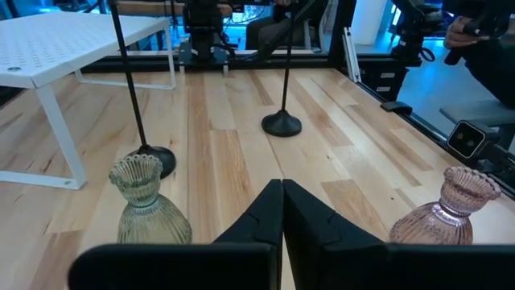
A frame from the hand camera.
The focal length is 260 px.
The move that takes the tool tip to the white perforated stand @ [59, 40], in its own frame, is 0.264 metres to the left, 0.071 metres up and 0.256 metres forward.
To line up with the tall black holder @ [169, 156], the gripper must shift left.
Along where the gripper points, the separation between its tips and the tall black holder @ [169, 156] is 0.224 metres.
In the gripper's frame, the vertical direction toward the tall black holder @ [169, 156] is down.
